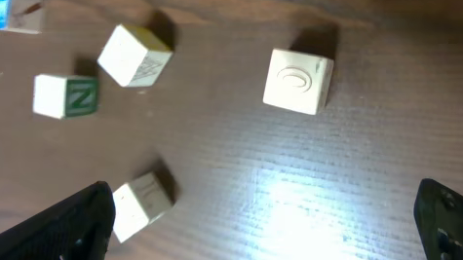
Is the blue-faced cube near 13,10 closer to the camera or farther from it than the block near 301,70? farther
From the camera's view, is the gripper positioned to the right of the block near 301,70? no
Would translating the blue-faced cube near 13,10 in the image's +x direction increase its horizontal distance from the gripper? no
